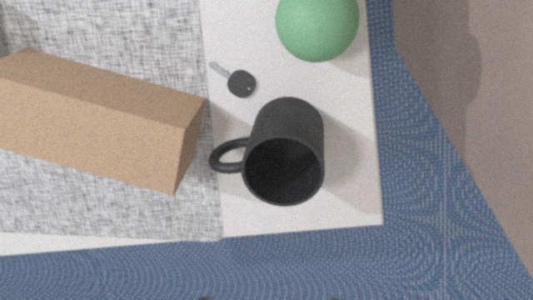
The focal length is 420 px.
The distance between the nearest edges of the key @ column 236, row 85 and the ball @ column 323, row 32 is 5.4 cm.
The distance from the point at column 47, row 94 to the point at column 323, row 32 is 22.9 cm.
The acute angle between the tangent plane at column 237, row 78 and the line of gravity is 90°.
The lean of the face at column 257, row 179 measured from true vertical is 0°.
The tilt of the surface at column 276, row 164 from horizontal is 90°.
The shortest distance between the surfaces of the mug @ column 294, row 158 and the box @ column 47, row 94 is 2.1 cm.
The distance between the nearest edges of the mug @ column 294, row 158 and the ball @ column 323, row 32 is 4.8 cm.
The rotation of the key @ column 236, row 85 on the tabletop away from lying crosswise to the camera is 33°.
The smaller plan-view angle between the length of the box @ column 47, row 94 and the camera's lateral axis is 14°.
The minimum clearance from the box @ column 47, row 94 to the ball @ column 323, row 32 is 10.0 cm.
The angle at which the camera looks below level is 61°.
